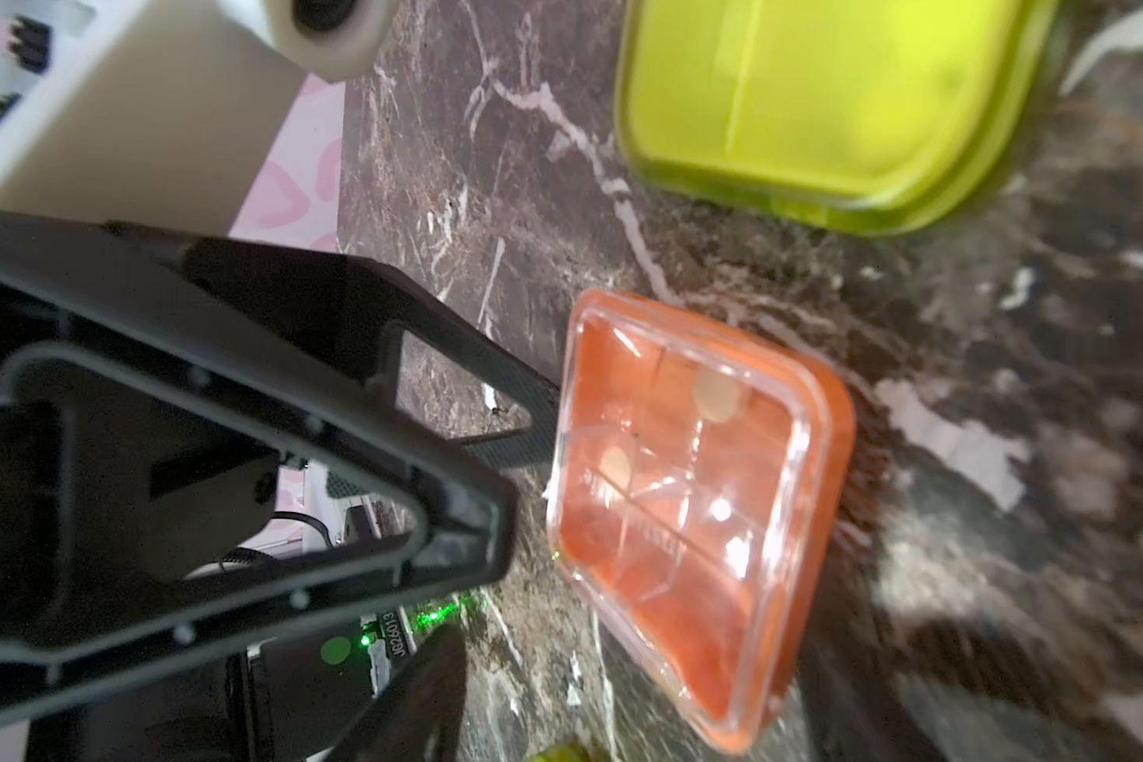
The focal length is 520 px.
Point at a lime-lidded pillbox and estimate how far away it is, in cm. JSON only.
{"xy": [838, 29], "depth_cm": 6.7}
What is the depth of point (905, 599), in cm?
8.5
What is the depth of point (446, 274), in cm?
23.3
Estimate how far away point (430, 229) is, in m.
0.25
